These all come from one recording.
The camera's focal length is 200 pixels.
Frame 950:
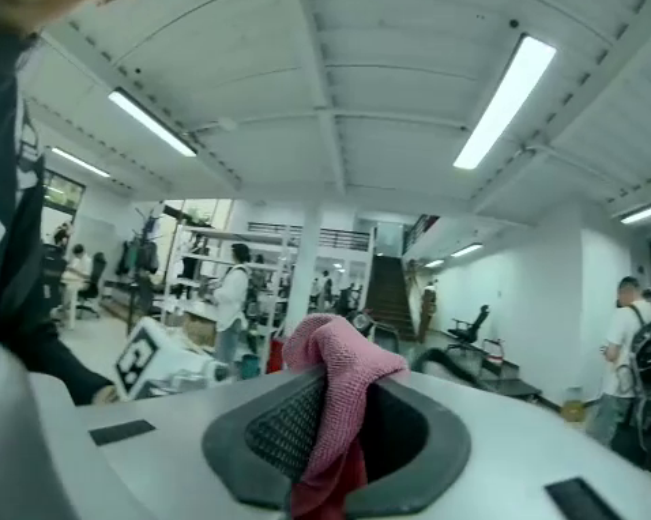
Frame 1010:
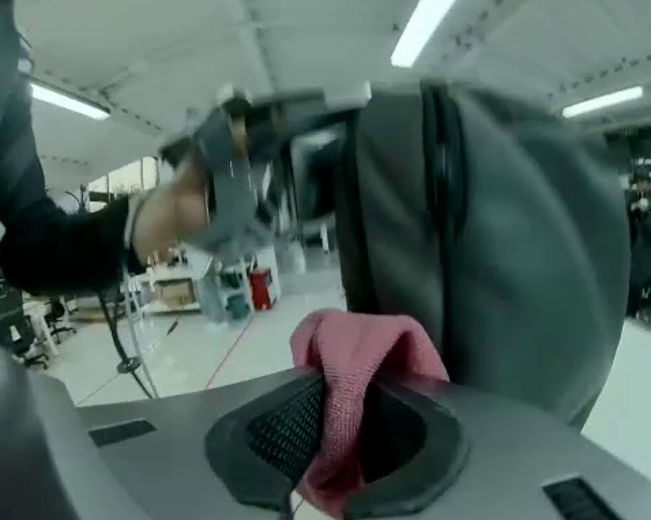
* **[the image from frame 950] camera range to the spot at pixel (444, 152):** 2.0 meters.
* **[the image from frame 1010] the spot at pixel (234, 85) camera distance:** 2.0 meters.
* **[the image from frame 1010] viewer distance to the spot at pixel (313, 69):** 2.0 meters.
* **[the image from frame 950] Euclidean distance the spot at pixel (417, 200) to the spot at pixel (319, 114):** 2.1 meters.
